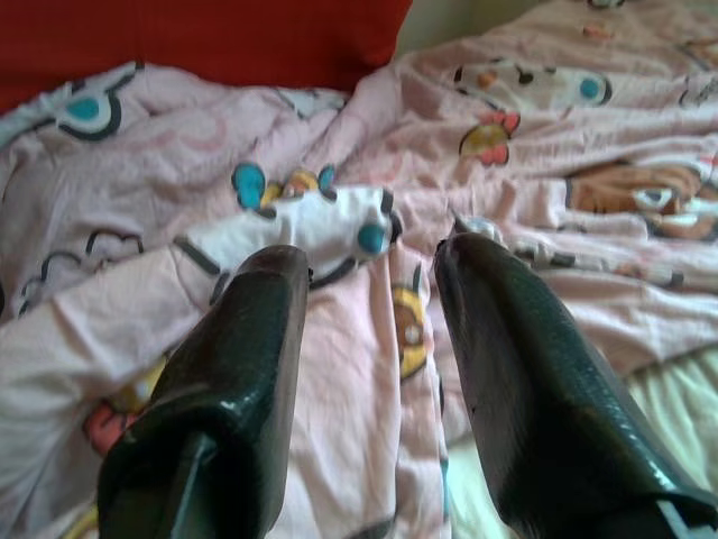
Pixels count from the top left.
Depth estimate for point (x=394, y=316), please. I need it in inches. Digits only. 12.7
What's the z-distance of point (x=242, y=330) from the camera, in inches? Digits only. 2.5
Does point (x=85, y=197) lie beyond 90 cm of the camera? no
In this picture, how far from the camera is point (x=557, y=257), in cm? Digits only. 38.0
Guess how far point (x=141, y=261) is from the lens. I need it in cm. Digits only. 30.1
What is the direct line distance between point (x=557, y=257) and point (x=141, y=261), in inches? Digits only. 12.9
